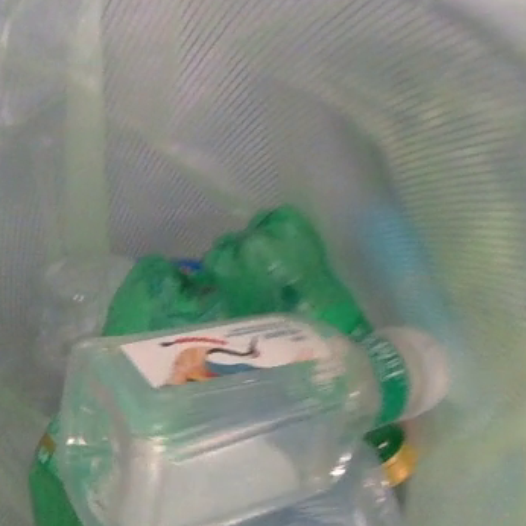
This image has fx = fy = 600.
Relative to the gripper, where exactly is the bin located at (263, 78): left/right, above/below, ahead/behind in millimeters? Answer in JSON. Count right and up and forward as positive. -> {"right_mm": 0, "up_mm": 17, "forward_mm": 173}
